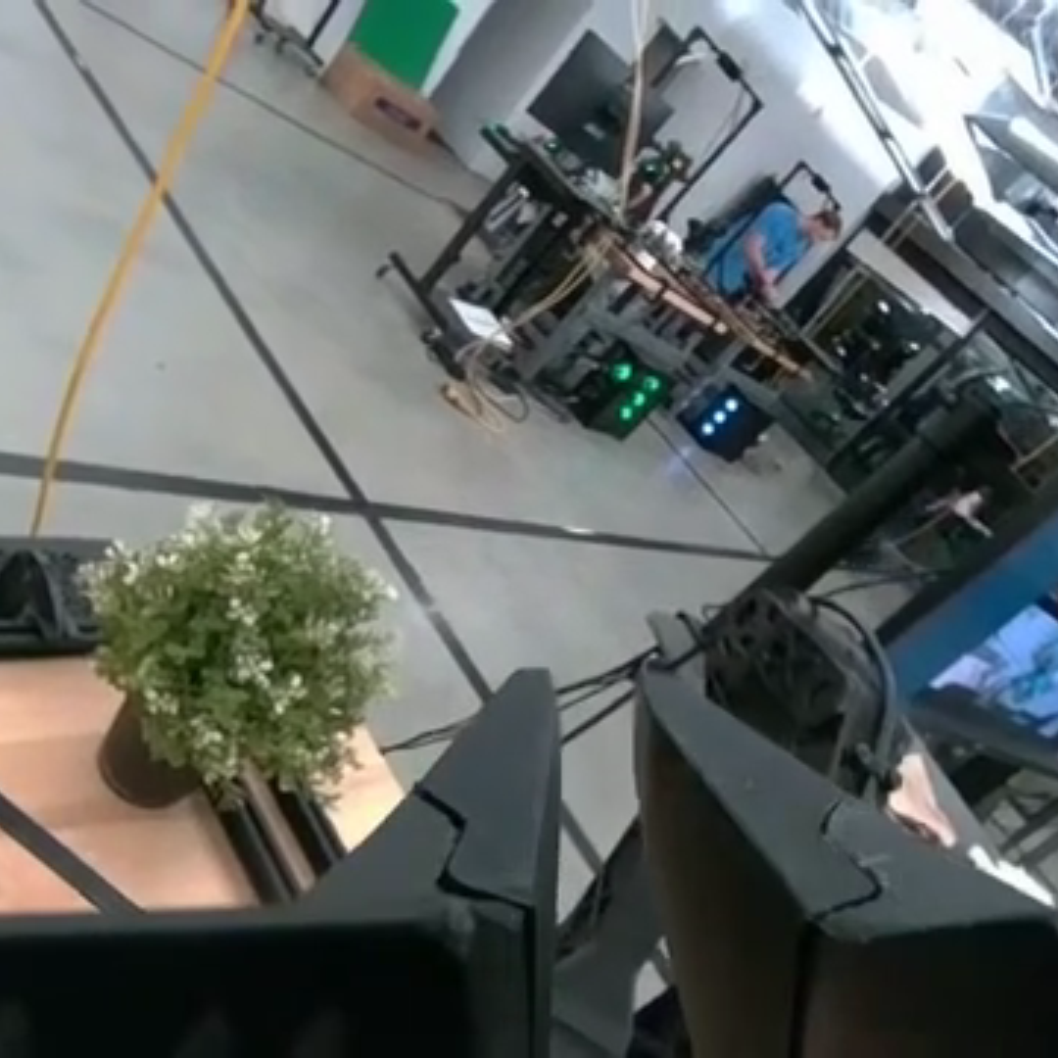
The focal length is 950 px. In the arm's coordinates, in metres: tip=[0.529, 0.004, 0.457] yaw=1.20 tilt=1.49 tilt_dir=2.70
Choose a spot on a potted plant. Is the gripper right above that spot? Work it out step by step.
Potted plant: pixel (245, 650)
Going straight down, the gripper lands: below the image
Error right in the image ≈ 0.030 m
Error up in the image ≈ 0.343 m
Image right, in the arm's axes = (cos(yaw), sin(yaw)) = (cos(1.20), sin(1.20)) = (0.362, 0.932)
Image up, in the arm's axes = (-sin(yaw), cos(yaw)) = (-0.932, 0.362)
Move = error right · image right + error up · image up = 0.030 · (0.362, 0.932) + 0.343 · (-0.932, 0.362) = (-0.309, 0.152) m
New position = tip + move = (0.529, 0.004) + (-0.309, 0.152) = (0.220, 0.156) m
Distance to move = √((-0.309)² + 0.152²) = 0.344 m
Lined up (within 0.02 m)? 0.344 ≥ 0.02, so no
